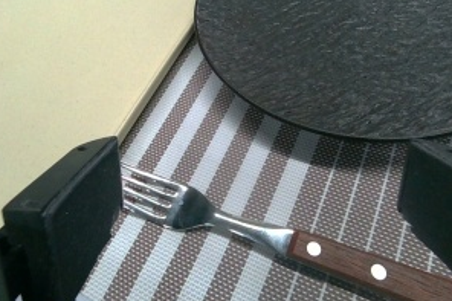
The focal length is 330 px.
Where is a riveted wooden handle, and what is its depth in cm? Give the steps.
Location: (423, 289)
Endpoints: (385, 296), (396, 262)
Size in pixels = √((396 - 385)² + (296 - 262)²) = 36 px
Actual size ≈ 1.4 cm
Depth = focal length · actual size / size in pixels = 330 · 1.4 / 36 = 12.8 cm
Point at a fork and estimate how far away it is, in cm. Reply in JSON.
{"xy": [161, 199], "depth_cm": 17.9}
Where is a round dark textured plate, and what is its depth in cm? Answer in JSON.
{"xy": [382, 45], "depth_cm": 19.5}
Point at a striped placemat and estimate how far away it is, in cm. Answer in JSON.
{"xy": [286, 176], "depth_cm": 17.6}
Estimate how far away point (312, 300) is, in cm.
14.5
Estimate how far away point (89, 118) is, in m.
0.21
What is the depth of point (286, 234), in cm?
15.5
